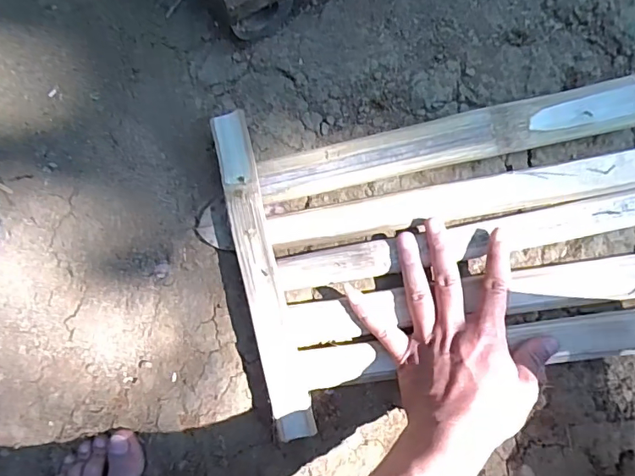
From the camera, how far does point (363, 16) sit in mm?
457

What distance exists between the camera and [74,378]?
44.4cm

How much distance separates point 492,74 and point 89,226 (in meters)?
0.400

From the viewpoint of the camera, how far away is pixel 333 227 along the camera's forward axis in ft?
1.401

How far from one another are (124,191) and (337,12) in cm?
26.5

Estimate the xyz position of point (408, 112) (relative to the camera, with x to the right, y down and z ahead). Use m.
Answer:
(0.082, -0.114, 0.446)

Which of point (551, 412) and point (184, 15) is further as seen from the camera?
point (184, 15)

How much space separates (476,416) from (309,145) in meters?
0.264

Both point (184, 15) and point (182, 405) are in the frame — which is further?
point (184, 15)

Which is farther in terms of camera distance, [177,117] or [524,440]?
[177,117]

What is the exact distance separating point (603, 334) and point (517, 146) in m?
0.170

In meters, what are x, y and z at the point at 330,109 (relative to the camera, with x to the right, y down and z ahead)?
(0.011, -0.118, 0.448)

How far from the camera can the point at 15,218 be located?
46.3 centimetres

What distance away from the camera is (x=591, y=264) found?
40.9cm

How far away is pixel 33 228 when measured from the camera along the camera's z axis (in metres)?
0.461

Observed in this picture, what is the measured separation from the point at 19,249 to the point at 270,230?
25.6 cm

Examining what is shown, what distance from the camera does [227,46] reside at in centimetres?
46.2

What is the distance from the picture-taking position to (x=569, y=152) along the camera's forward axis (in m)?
0.427

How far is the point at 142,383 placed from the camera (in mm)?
437

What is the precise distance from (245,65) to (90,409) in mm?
359

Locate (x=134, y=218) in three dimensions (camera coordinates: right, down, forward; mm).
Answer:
(-178, -18, 457)
